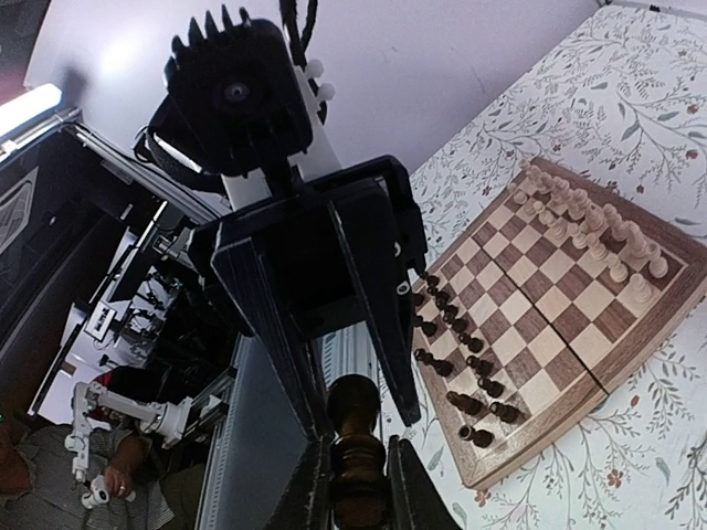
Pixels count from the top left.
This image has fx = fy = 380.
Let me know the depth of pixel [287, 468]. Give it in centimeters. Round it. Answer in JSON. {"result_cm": 53}
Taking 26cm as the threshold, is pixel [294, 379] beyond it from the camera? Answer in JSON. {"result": false}
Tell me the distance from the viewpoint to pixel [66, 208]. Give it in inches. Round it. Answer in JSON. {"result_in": 159}
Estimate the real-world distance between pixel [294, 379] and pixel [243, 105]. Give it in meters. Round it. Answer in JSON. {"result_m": 0.08}
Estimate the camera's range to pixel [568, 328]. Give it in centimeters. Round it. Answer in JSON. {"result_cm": 29}
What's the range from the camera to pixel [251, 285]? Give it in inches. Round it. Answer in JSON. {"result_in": 5}
